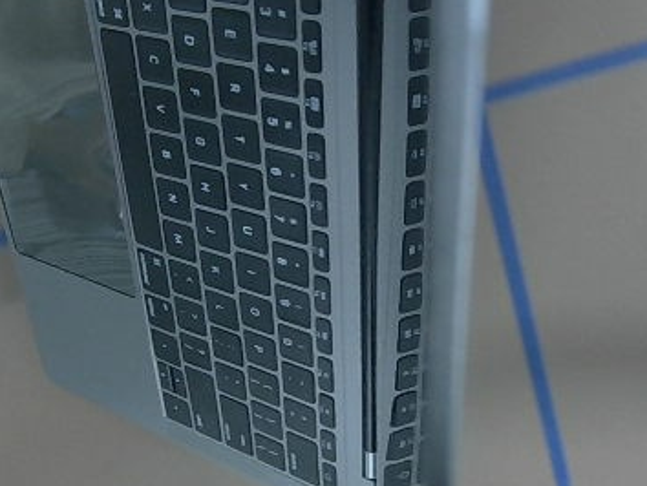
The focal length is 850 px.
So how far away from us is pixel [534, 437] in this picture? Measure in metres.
0.569 metres.
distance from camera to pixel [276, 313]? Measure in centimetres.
37.0 centimetres.
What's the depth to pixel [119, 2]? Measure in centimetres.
33.0 centimetres.
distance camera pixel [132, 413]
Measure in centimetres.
46.8 centimetres.
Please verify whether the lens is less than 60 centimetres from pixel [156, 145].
Yes.
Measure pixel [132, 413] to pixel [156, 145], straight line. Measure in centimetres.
17.8 centimetres.
